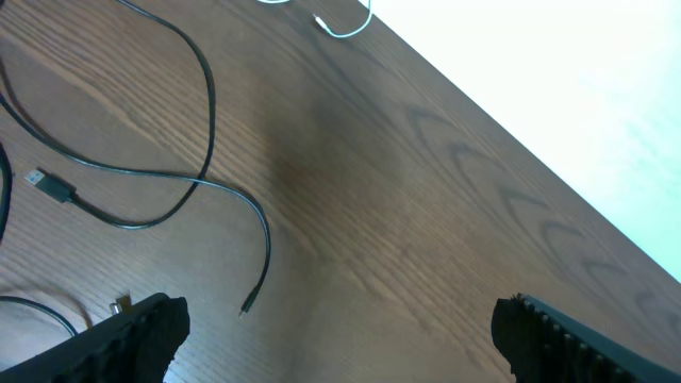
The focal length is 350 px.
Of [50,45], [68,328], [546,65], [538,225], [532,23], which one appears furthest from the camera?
[538,225]

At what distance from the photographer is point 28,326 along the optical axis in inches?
12.16

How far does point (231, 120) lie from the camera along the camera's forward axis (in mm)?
413

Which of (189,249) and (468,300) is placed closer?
(189,249)

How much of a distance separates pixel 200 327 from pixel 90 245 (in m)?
0.135

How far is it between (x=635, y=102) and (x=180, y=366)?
60.8cm

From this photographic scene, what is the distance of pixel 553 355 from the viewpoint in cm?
7.6

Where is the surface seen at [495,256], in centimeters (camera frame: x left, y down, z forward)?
(-22.5, 9.6, 51.1)

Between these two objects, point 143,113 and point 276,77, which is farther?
point 276,77

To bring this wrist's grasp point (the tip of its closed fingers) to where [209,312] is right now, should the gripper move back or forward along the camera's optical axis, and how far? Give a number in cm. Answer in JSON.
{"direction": "forward", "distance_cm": 26.7}

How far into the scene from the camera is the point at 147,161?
0.371 meters

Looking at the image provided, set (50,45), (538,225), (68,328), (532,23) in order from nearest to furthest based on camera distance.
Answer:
(68,328)
(50,45)
(532,23)
(538,225)

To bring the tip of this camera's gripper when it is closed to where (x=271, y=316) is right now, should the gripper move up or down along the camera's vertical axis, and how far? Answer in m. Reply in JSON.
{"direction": "down", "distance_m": 0.105}

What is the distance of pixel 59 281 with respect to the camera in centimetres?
32.3

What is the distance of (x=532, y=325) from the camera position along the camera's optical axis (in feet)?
0.275

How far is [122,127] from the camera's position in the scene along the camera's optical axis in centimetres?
36.9

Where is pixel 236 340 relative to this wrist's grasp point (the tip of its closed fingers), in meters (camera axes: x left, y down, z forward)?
(0.112, 0.125, 0.271)

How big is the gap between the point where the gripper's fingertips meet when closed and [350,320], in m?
0.342

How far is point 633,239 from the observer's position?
0.622 m

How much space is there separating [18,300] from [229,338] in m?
0.190

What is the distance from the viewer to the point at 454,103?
1.782ft

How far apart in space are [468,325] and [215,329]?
327 millimetres

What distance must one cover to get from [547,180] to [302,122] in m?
0.426

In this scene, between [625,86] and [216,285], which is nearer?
[216,285]

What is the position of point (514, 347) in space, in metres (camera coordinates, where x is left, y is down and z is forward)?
(-0.046, 0.042, 0.092)

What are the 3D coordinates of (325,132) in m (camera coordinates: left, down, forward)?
(0.024, -0.078, 0.454)

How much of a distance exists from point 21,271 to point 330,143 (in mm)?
341
